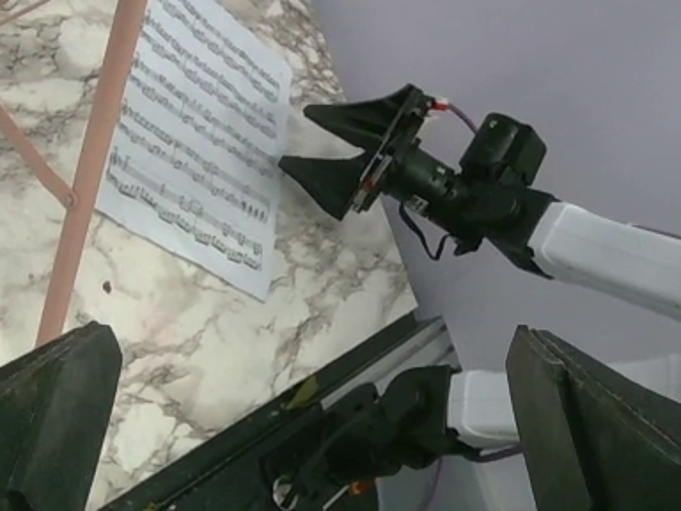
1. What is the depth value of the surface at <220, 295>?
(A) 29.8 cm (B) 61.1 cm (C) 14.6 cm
(B)
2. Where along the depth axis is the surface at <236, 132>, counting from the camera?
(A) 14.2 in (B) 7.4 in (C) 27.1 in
(C)
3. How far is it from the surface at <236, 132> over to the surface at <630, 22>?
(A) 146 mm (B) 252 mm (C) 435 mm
(C)
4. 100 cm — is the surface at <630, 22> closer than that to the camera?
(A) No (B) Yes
(B)
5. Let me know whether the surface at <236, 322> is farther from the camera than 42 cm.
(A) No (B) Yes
(B)
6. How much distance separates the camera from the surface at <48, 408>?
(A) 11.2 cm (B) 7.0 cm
(A)
